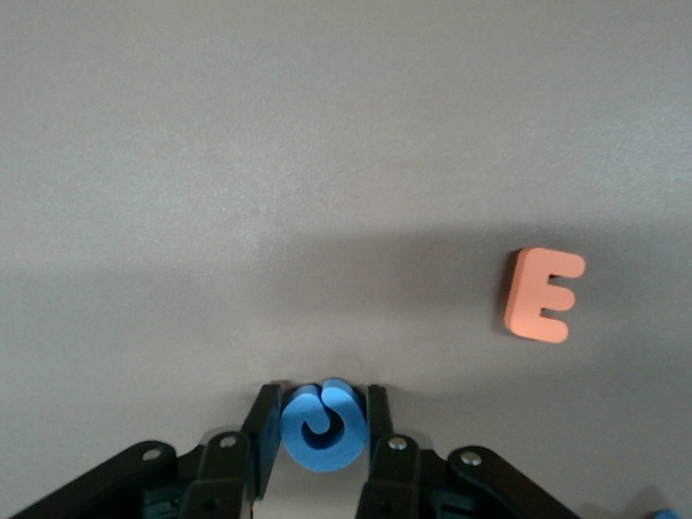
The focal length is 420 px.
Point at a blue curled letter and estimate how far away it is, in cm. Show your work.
Location: (322, 426)
Endpoints: (311, 385), (335, 469)
Size in pixels = √((335 − 311)² + (469 − 385)²) = 87 px
Actual size ≈ 3.1 cm
Depth = focal length × actual size ÷ size in pixels = 420 × 3.1 ÷ 87 = 15.0 cm
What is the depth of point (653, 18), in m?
0.14
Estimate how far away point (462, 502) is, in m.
0.10
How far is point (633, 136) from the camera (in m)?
0.14
